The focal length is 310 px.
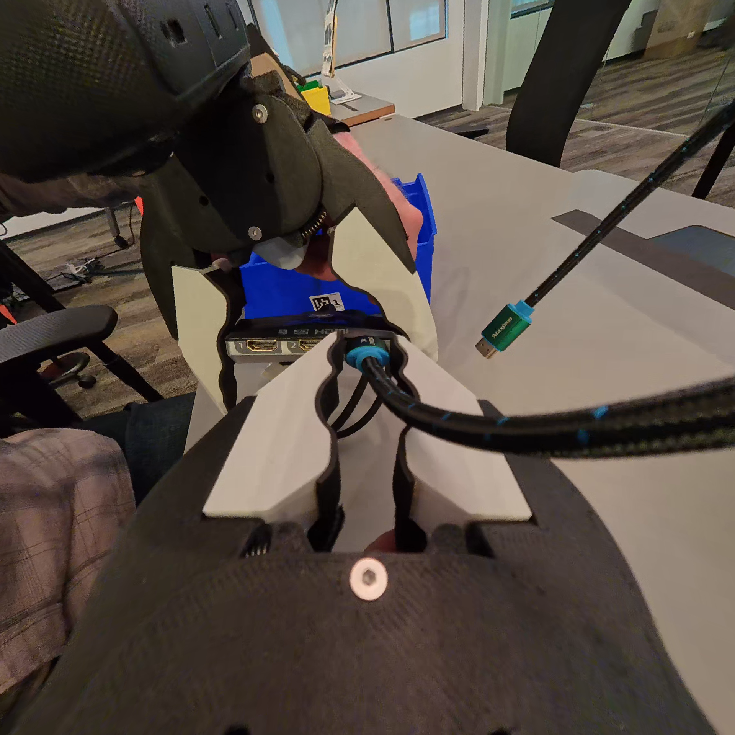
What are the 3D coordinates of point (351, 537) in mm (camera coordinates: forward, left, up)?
(234, 12, -129)

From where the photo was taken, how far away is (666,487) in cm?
21.7

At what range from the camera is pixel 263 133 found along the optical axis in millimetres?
119

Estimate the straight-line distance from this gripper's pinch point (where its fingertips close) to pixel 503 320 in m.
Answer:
0.099

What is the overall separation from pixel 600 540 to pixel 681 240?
1.751 feet

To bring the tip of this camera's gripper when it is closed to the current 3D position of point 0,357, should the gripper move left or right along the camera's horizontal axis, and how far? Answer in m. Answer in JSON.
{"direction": "left", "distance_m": 0.438}

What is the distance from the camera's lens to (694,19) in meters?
3.630

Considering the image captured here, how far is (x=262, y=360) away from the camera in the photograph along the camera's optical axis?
16.2 centimetres

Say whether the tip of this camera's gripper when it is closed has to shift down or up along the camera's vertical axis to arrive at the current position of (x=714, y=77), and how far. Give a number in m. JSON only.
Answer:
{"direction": "up", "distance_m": 2.840}

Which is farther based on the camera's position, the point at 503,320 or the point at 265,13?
the point at 265,13

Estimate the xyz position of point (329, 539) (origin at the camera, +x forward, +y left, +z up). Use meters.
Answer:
(0.236, 0.029, -0.131)

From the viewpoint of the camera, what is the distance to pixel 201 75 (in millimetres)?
70

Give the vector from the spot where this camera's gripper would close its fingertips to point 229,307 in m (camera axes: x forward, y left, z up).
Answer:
(0.001, 0.070, 0.016)

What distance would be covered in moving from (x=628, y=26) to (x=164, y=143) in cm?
684.4

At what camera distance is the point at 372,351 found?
12.8 cm

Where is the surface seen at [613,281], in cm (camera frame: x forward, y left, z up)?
(37.2, -29.7, 10.4)

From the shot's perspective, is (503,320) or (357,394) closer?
(503,320)

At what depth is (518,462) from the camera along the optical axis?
2.94 inches

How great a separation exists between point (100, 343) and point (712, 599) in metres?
0.862

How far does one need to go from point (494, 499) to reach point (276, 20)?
5.366 meters

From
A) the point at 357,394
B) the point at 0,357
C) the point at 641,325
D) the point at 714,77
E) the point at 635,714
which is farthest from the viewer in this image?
the point at 714,77

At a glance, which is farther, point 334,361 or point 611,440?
point 334,361

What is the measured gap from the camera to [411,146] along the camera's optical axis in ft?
3.282

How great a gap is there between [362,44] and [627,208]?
5.313m

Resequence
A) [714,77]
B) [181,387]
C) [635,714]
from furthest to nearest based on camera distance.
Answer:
[714,77], [181,387], [635,714]

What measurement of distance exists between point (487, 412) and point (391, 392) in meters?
0.028

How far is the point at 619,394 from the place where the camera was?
0.271m
